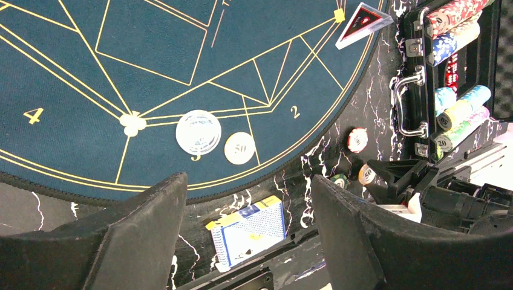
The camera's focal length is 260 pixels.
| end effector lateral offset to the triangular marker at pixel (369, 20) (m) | right by 0.16 |
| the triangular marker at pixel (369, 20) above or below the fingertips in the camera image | above |
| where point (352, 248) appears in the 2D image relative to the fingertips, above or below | below |
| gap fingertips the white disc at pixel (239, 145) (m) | 0.17 |
